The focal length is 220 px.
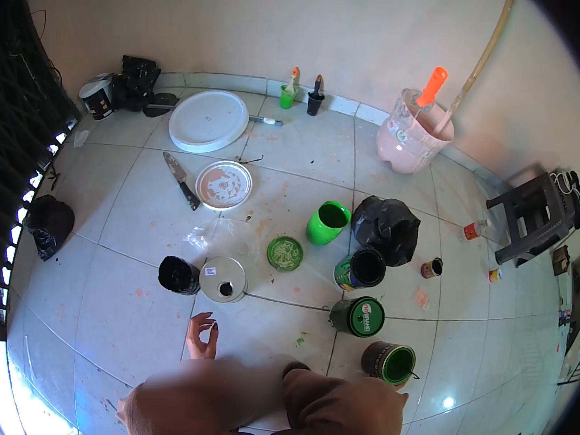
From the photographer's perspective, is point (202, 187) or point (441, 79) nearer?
point (441, 79)

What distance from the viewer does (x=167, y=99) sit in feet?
2.64

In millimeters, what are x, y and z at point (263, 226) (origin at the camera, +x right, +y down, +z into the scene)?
(-75, 26, 641)

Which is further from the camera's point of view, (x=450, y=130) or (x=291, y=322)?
(x=450, y=130)

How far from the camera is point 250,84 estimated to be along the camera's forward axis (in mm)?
833

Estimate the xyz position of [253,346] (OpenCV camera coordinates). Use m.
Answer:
(-0.091, 0.337, 0.509)

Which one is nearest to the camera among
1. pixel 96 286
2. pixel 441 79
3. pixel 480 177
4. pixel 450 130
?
pixel 441 79

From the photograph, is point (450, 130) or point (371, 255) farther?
point (450, 130)

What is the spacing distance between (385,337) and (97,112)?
1.52m

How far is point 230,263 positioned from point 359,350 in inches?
17.91

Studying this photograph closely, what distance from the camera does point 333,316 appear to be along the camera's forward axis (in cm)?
55.9

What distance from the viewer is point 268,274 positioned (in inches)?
23.35

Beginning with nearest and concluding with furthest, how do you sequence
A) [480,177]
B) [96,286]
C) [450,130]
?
1. [96,286]
2. [450,130]
3. [480,177]

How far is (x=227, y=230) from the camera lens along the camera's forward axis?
1.914 feet

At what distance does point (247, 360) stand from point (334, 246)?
411 mm

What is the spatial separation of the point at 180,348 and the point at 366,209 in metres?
0.64

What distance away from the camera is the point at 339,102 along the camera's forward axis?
33.14 inches

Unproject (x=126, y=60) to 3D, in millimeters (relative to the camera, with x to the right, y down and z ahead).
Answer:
(-756, -770, 643)

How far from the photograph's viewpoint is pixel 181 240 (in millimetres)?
585

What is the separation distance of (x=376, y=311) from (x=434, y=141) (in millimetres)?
548

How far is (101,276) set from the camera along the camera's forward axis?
19.06 inches

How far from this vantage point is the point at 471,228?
2.205ft

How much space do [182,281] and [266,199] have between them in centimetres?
34.5
